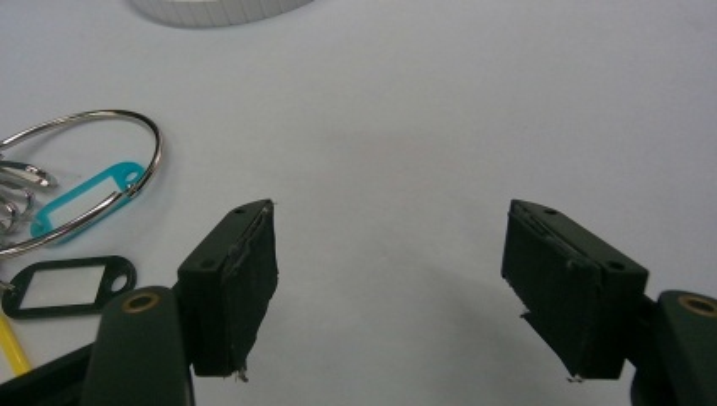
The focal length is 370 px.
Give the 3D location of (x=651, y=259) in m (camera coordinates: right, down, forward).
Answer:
(0.102, 0.020, 0.127)

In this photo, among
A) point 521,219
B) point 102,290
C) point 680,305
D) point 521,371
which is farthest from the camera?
point 102,290

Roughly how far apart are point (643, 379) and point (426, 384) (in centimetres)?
6.3

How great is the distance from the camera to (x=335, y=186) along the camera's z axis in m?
0.152

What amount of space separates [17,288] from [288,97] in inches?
5.22

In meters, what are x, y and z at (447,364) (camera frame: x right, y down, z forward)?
(0.028, 0.051, 0.115)

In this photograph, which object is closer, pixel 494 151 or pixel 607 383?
pixel 607 383

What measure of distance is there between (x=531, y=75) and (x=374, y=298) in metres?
0.131

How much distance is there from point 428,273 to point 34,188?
17.5 cm

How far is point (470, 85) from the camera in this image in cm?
17.5

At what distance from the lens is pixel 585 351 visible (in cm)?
6.7

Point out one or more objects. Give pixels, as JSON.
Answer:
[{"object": "key ring", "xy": [76, 181]}]

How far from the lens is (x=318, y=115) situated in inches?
6.80

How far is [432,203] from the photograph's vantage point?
0.144 meters

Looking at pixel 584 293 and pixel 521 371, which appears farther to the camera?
pixel 521 371

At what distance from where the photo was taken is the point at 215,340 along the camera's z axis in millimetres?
64

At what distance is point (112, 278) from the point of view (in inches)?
5.40

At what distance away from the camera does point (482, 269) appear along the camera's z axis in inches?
5.09
